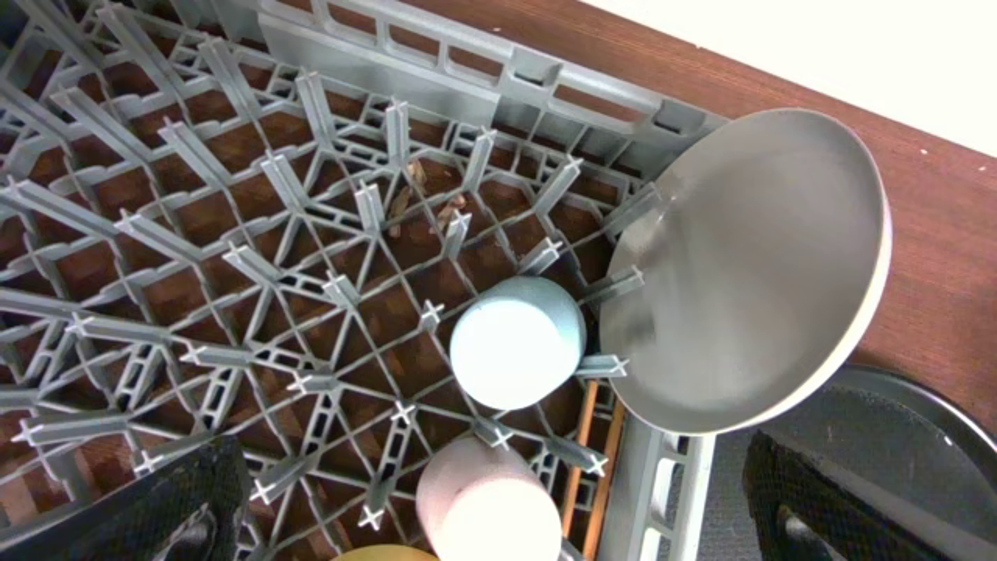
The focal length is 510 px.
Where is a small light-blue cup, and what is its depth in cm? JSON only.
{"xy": [517, 338], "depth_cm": 25.4}
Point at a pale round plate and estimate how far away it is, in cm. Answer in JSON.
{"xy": [748, 289], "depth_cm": 27.1}
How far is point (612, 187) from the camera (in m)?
0.397
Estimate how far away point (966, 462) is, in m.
0.404
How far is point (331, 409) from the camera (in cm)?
32.4
